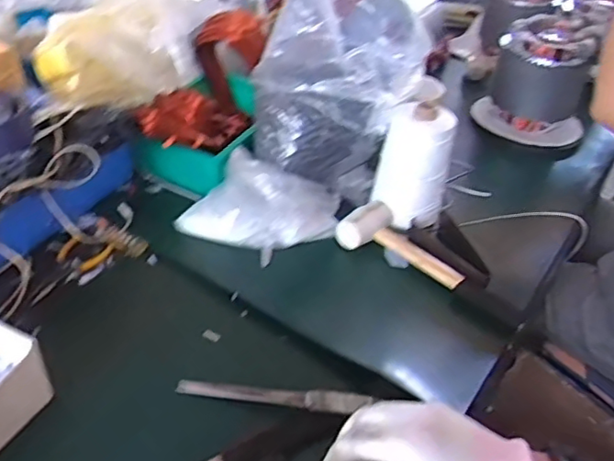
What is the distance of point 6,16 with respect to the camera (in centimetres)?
102.5

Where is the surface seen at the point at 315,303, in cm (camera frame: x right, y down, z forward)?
(1.1, 10.1, 82.5)

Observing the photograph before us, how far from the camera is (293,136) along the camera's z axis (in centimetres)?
79.9

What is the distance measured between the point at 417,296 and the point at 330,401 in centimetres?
24.1

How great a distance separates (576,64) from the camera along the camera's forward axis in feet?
3.323

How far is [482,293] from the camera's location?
0.747 m

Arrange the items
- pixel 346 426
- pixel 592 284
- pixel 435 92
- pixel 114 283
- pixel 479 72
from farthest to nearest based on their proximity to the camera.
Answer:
pixel 479 72
pixel 592 284
pixel 435 92
pixel 114 283
pixel 346 426

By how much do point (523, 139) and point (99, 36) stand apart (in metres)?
0.748

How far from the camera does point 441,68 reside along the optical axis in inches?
54.18

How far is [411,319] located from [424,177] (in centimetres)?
19.2

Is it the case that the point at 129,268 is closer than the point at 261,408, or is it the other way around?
the point at 261,408

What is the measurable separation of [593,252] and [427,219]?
50.5 centimetres

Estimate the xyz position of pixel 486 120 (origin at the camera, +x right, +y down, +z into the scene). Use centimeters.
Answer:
(34.7, -21.1, 114.6)

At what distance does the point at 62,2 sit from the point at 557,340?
3.446 ft

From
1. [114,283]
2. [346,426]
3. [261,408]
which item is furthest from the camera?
[114,283]

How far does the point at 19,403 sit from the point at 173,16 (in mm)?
674

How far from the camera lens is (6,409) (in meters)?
0.560

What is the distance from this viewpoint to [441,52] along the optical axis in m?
1.352

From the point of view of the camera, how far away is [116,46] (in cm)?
93.1

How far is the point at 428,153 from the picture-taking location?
0.793 m

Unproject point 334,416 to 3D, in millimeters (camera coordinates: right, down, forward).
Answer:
(27, 184, 593)

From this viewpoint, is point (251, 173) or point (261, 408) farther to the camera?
point (251, 173)
